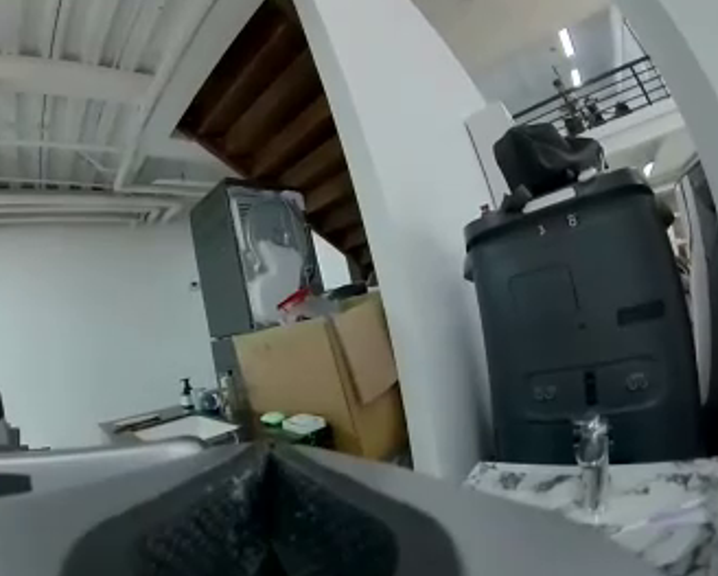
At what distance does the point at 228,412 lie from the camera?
45.36 inches

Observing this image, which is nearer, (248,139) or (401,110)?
(401,110)

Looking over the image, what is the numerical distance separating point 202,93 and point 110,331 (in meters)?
2.215

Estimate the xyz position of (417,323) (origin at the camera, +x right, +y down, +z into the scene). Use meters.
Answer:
(0.168, 0.100, 0.966)

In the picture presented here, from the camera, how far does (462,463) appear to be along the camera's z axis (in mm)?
1033

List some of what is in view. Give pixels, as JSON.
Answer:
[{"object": "faucet", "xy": [594, 456]}]

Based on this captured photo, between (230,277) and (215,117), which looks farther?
(215,117)

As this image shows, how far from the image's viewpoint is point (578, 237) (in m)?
0.760

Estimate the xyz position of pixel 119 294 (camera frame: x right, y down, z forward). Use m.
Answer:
(-2.229, 0.064, 2.571)

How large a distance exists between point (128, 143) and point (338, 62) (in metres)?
1.802

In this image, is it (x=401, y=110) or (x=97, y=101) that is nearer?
(x=401, y=110)

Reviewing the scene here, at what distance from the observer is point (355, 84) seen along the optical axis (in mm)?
1059

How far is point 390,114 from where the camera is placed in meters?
1.191

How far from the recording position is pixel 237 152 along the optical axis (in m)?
2.361

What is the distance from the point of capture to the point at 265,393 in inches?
42.61

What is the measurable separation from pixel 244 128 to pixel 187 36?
895 mm

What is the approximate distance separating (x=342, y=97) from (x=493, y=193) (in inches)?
51.73

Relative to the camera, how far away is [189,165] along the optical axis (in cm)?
258.5
